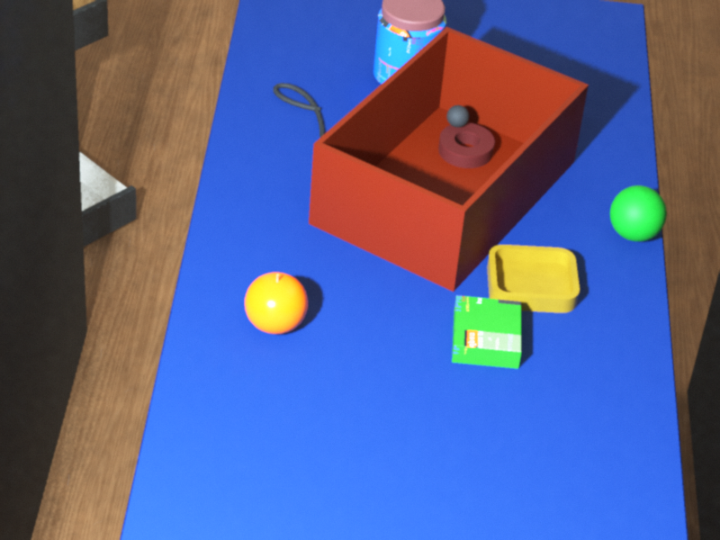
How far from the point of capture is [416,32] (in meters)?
2.297

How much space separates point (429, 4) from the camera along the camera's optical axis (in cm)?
231.9

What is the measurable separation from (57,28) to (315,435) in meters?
0.902

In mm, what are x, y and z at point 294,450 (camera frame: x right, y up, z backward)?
(-68, -187, -1879)

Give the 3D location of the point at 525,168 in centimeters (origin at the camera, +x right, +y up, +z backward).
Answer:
(19.3, 11.8, -211.9)

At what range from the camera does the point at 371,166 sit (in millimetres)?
2048

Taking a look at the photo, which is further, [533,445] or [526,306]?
[526,306]

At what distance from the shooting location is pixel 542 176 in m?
2.187

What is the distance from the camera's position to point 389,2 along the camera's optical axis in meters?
2.316

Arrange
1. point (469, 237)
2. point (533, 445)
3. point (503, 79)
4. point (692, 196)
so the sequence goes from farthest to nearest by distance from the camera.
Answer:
point (692, 196)
point (503, 79)
point (469, 237)
point (533, 445)

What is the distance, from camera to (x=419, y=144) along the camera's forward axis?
7.471 feet

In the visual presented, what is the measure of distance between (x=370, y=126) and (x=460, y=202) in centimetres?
14.3

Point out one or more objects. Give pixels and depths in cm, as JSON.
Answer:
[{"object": "ball", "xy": [638, 213], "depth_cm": 212.3}]

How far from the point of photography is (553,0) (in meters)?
2.552

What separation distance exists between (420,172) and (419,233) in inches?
7.67

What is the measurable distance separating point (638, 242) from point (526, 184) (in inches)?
6.02

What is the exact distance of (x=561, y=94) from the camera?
2.219 m

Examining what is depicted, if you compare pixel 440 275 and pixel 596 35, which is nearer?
pixel 440 275
